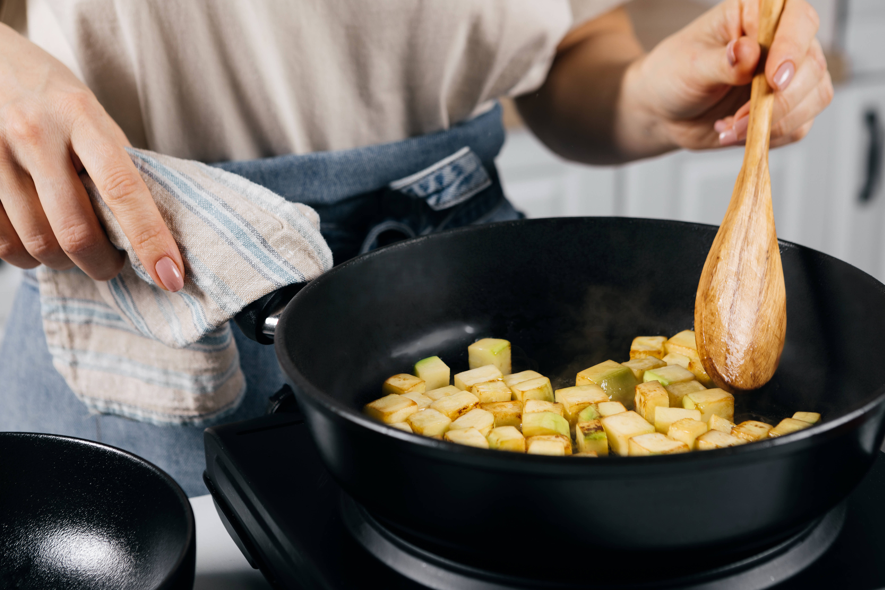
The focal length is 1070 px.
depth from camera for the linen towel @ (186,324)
Somewhere near 46 cm.
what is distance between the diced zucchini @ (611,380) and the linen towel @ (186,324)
19 cm
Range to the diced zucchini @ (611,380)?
I'd estimate 48 cm.
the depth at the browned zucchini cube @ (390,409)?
Roughly 44 cm from the viewpoint.
